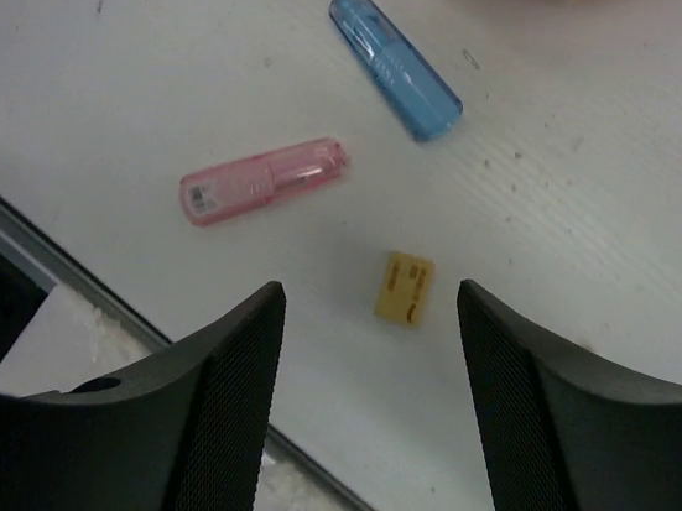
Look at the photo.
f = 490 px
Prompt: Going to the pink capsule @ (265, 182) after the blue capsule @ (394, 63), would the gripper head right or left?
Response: left

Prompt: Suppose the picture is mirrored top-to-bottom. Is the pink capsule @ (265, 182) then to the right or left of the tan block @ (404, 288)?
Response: left

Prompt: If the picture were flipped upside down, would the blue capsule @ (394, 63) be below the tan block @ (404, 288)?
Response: yes

